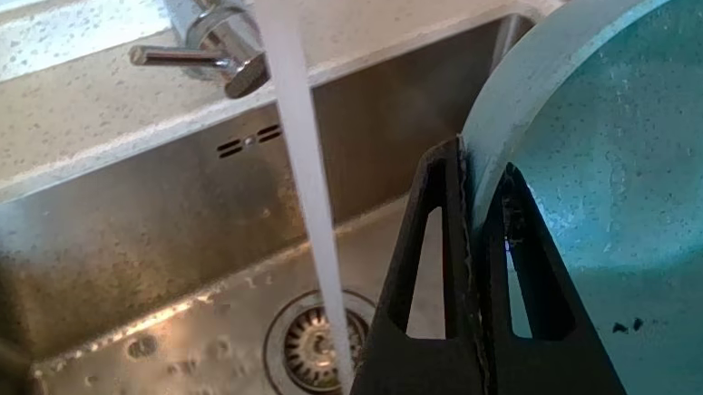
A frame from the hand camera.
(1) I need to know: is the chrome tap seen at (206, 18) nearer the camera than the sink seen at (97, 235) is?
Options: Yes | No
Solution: Yes
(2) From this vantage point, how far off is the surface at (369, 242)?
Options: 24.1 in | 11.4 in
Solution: 24.1 in
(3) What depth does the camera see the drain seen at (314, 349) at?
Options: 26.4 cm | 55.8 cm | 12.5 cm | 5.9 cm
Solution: 55.8 cm
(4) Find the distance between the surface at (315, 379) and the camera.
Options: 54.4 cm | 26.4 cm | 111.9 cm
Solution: 54.4 cm
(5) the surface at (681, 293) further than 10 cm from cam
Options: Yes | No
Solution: Yes
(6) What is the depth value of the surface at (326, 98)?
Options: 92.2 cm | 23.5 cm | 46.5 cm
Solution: 46.5 cm
